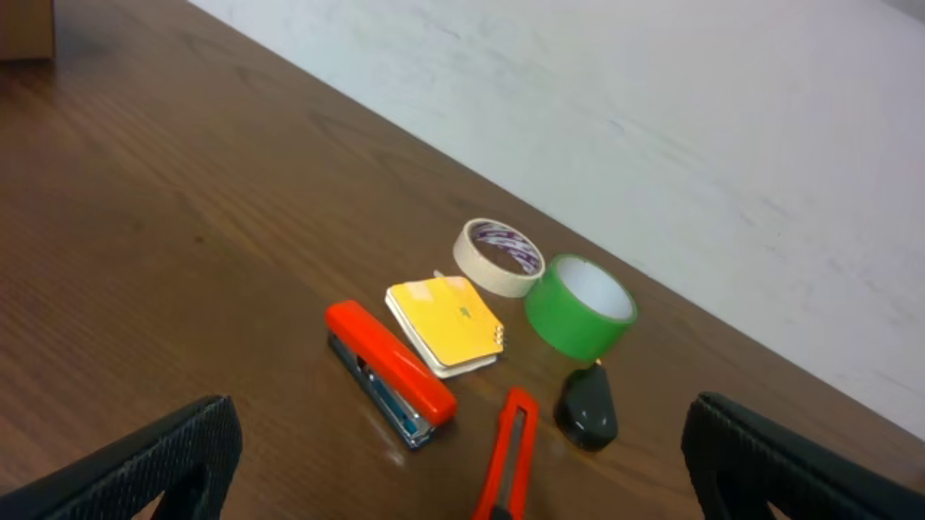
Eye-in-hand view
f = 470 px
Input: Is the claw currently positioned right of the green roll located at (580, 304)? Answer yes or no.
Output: no
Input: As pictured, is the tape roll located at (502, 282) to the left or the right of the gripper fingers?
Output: right
